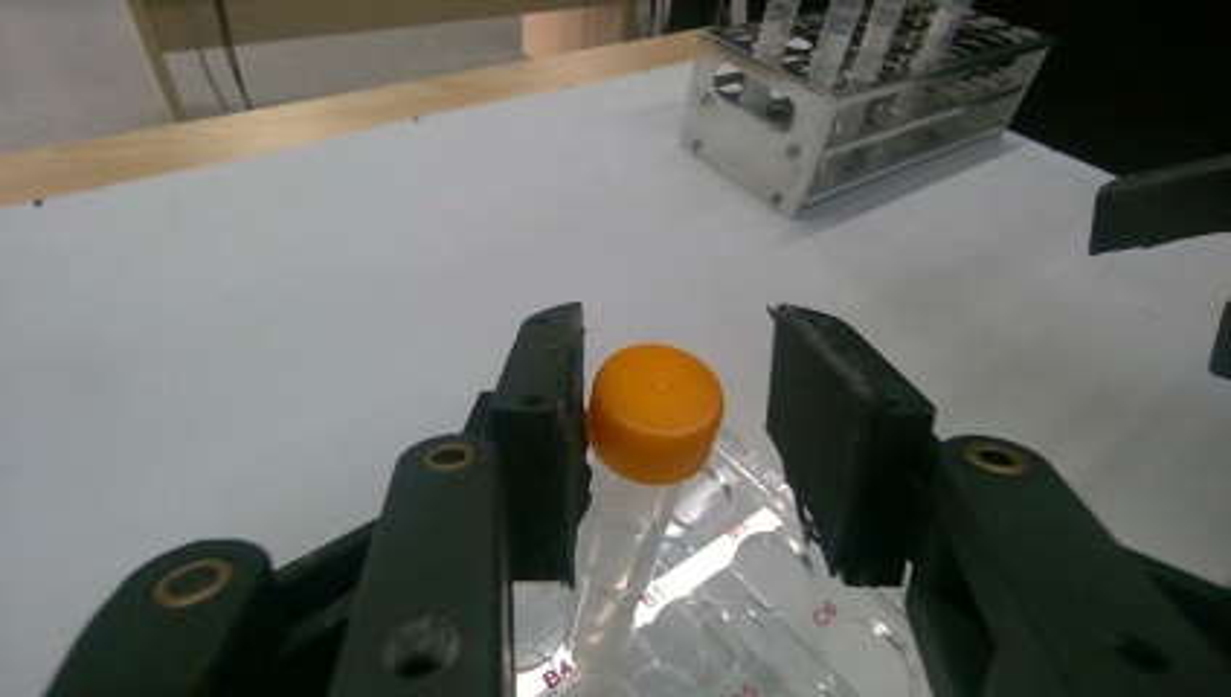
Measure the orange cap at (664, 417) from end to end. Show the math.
True span ≈ 2.0 cm
Edge pixels: (593, 393), (714, 434)
Apparent span = √((714 − 593)² + (434 − 393)²) = 128 px
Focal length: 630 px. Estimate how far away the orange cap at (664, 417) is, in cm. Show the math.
Depth = focal length × true span / apparent span = 630 × 2.0 / 128 = 9.8 cm
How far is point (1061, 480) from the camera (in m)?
0.07
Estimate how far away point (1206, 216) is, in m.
0.20
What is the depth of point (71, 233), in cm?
29.6
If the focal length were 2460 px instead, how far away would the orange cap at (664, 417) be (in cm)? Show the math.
Depth = focal length × true span / apparent span = 2460 × 2.0 / 128 = 38.4 cm
